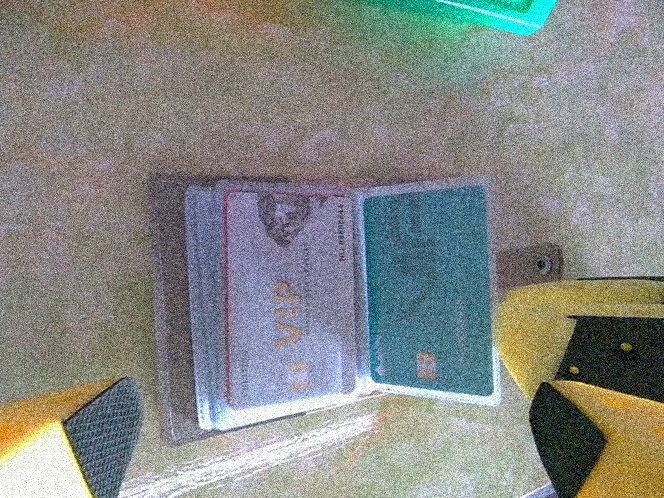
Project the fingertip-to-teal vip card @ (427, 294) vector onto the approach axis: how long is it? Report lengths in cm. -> around 6.8 cm
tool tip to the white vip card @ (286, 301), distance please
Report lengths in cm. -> around 7.6 cm
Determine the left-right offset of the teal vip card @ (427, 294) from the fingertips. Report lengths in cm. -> right: 3.6 cm
